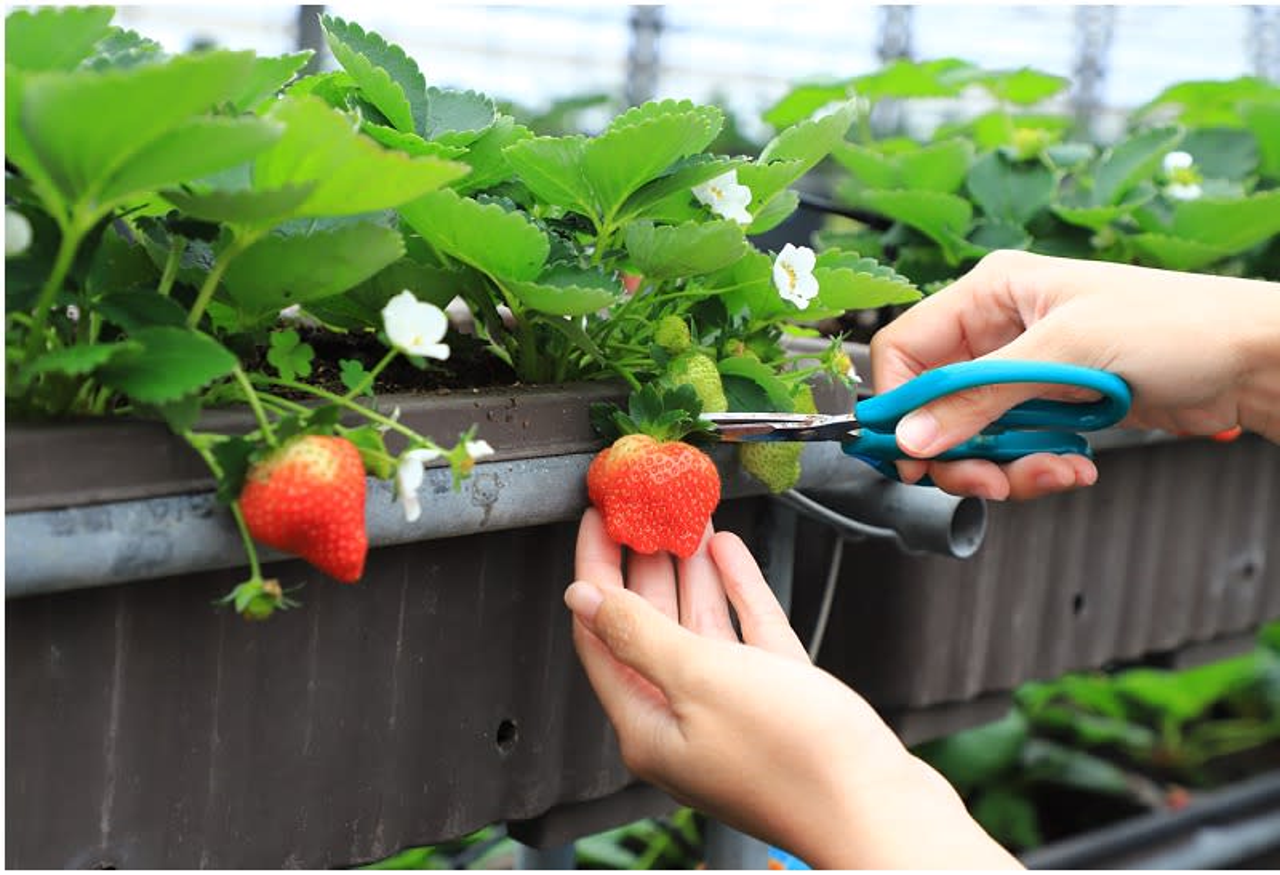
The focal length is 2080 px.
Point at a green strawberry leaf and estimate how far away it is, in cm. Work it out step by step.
Position in the image: (114, 122)
Edge pixels: (8, 154), (245, 77)
Apparent span = √((245 - 8)² + (154 - 77)²) = 249 px
Physical span ≈ 7.4 cm
Depth = focal length · physical span / apparent span = 2080 · 7.4 / 249 = 61.8 cm
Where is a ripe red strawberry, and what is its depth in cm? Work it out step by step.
Position in the image: (311, 504)
Edge pixels: (280, 448), (356, 579)
Apparent span = √((356 - 280)² + (579 - 448)²) = 151 px
Physical span ≈ 4.9 cm
Depth = focal length · physical span / apparent span = 2080 · 4.9 / 151 = 67.5 cm
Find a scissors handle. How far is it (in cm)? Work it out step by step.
Position in the image: (1023, 411)
Edge pixels: (860, 402), (1132, 395)
Apparent span = √((1132 - 860)² + (402 - 395)²) = 272 px
Physical span ≈ 10.6 cm
Depth = focal length · physical span / apparent span = 2080 · 10.6 / 272 = 81.1 cm
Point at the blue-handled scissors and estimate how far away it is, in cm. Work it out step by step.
Position in the image: (943, 383)
Edge pixels: (716, 431), (1132, 402)
Apparent span = √((1132 - 716)² + (431 - 402)²) = 417 px
Physical span ≈ 16.6 cm
Depth = focal length · physical span / apparent span = 2080 · 16.6 / 417 = 82.8 cm
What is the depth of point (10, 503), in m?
0.656
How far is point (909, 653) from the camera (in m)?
1.059
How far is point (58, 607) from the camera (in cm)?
69.1
